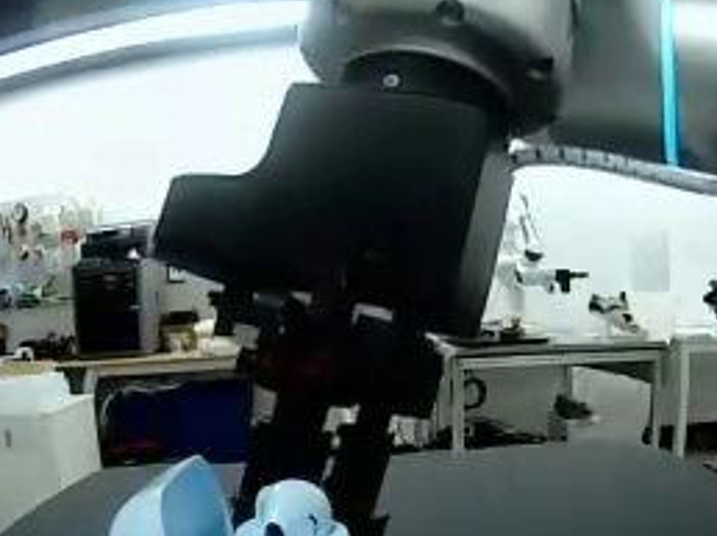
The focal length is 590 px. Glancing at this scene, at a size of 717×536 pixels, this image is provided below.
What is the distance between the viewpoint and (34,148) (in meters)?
3.15

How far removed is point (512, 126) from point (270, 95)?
3.20m

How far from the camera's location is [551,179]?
3.18 m

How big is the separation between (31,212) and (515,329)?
2.71 metres

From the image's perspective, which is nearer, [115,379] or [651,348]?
[651,348]

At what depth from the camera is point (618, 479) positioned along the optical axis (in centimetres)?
51.9

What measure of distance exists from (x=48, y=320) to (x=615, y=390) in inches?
124.30

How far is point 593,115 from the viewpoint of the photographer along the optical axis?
221 millimetres

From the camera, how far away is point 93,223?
306.5cm

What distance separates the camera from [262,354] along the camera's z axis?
0.16 metres

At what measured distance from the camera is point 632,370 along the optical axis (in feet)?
7.98

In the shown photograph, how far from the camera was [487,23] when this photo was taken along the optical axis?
6.24 inches

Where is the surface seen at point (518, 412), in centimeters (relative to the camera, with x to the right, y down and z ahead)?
(88.2, 75.7, 305.1)

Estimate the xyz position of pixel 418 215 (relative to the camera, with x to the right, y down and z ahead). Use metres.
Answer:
(0.016, -0.014, 0.156)

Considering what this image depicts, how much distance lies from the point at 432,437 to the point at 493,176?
8.772 ft

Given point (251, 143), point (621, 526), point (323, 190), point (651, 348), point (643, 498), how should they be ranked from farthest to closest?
1. point (251, 143)
2. point (651, 348)
3. point (643, 498)
4. point (621, 526)
5. point (323, 190)

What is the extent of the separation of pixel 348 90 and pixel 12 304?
3.45 metres

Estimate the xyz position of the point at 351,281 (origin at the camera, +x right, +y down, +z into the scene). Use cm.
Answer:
(-0.2, 0.4, 15.6)

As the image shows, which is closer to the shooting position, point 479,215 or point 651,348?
point 479,215

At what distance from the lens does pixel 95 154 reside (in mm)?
3146

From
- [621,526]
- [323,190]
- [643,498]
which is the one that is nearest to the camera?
[323,190]

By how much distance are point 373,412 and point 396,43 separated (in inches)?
4.71

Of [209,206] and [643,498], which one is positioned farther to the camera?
[643,498]
